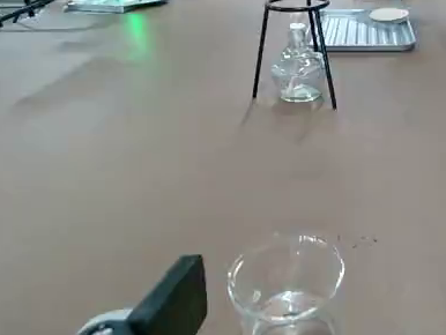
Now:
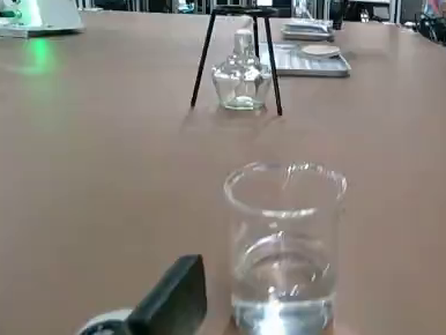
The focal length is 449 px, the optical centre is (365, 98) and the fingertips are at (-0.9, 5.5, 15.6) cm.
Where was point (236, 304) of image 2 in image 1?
out of view
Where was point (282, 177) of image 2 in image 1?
[293, 247]
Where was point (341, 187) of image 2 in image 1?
[341, 267]
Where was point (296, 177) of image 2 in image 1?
[304, 249]
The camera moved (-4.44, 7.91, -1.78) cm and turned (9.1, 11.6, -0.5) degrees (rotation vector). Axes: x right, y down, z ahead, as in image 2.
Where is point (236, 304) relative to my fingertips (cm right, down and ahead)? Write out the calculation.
In image 1: out of view, so can't triangulate
Estimated depth ≈ 21.7 cm
Right of the camera = (x − centre x) × depth ÷ focal length = (236 − 365) × 21.7 ÷ 449 = -6.2 cm
Down from the camera = (y − centre y) × depth ÷ focal length = (304 − 98) × 21.7 ÷ 449 = 10.0 cm
From the fingertips = (right, down, depth) − fingertips = (-6.2, 10.0, 21.7) − (-0.9, 5.5, 15.6) = (-5.3, 4.5, 6.1) cm
Between the fingers? no
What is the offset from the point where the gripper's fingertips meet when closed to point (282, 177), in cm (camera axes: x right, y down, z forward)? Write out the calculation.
In image 1: (293, 247)
Lens distortion: small
Corrected for the turn = (293, 247) rotated by (-9.1, -11.6, 0.5) degrees = (184, 342)
Shift in y = 342 − 177 = 165 px
Pixels from centre = 342 − 98 = 244 px
Depth = (focal length × move down − pixels from centre × move ahead) ÷ shift = (449 × 7.91 − 244 × (-1.78)) ÷ 165 = (3551.59 − (-434.32)) ÷ 165 = 3985.91 ÷ 165 = 24.2 cm
Right of the camera = (x − centre x) × depth ÷ focal length = (282 − 365) × 24.2 ÷ 449 = -4.5 cm
Down from the camera = (y − centre y) × depth ÷ focal length = (177 − 98) × 24.2 ÷ 449 = 4.3 cm
From the fingertips = (right, down, depth) − fingertips = (-4.5, 4.3, 24.2) − (-0.9, 5.5, 15.6) = (-3.6, -1.2, 8.6) cm
Between the fingers? no
